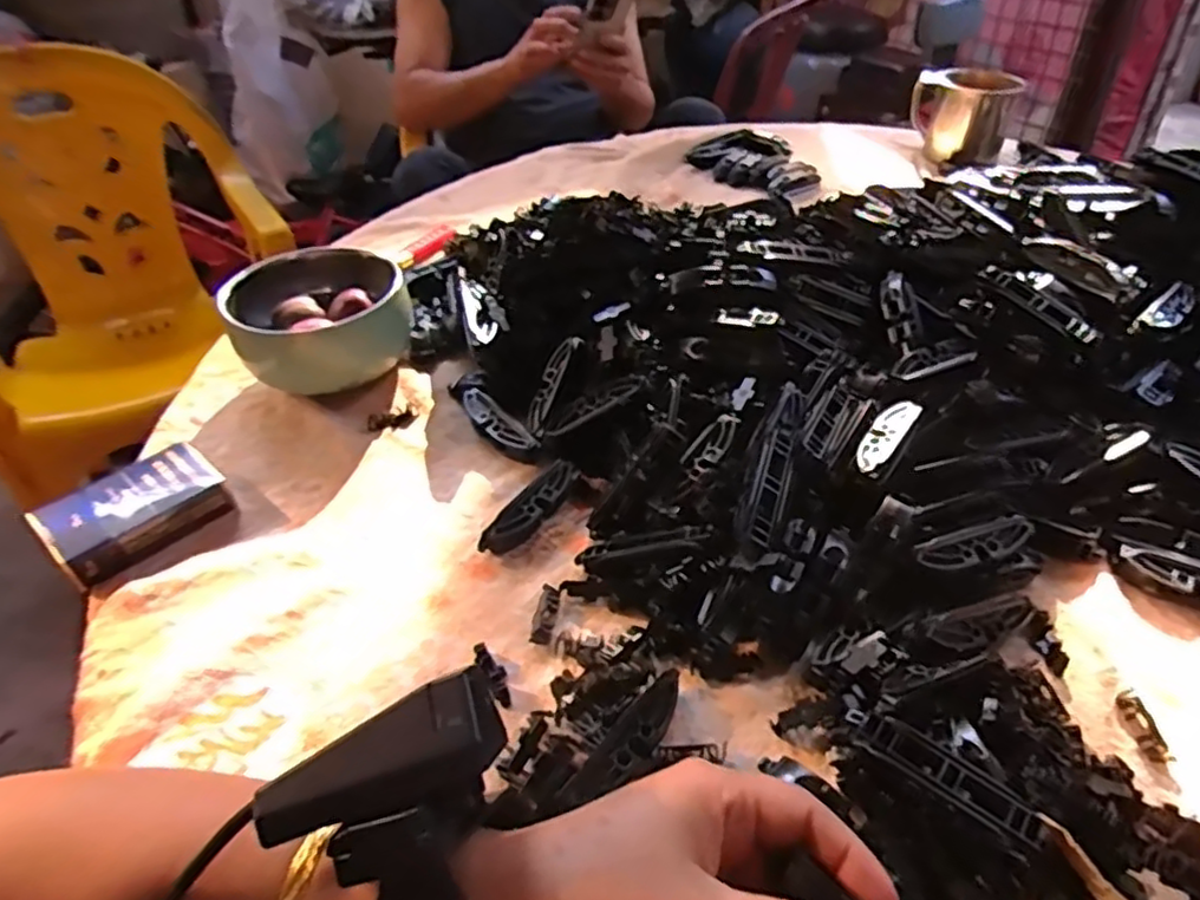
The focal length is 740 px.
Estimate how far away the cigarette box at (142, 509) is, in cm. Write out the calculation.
Endpoints: (51, 557), (213, 465)
True size ≈ 10.8 cm
Apparent size = √((213 - 51)² + (557 - 465)²) = 186 px
Depth = focal length · true size / apparent size = 740 · 10.8 / 186 = 43.0 cm
